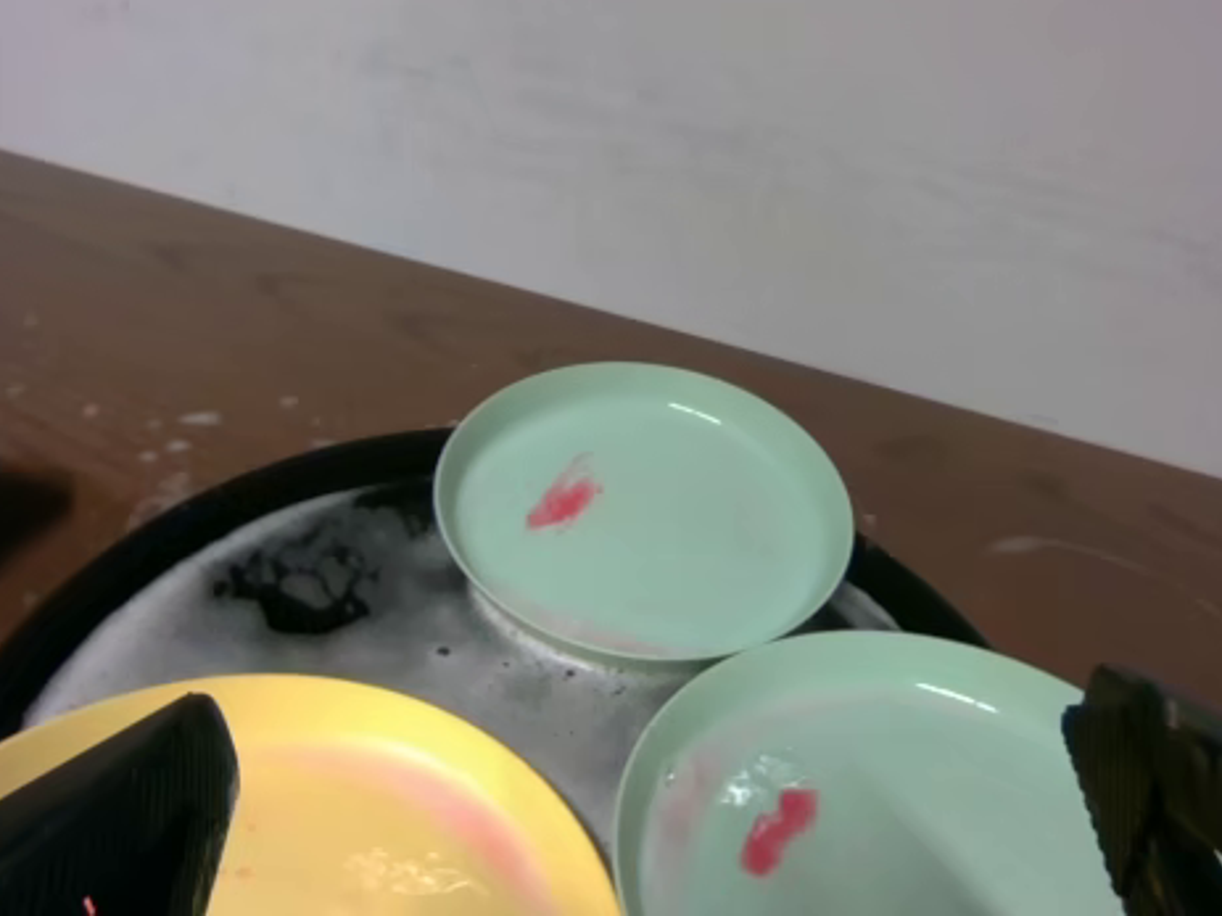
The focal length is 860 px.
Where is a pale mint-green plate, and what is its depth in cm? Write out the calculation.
Pixel: (645, 516)
Edge pixels: (436, 512), (851, 512)
Apparent size = 851 - 436 = 415 px
True size ≈ 18.9 cm
Depth = focal length × true size / apparent size = 860 × 18.9 / 415 = 39.2 cm
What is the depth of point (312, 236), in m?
0.68
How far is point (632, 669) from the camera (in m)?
0.33
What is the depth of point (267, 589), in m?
0.34
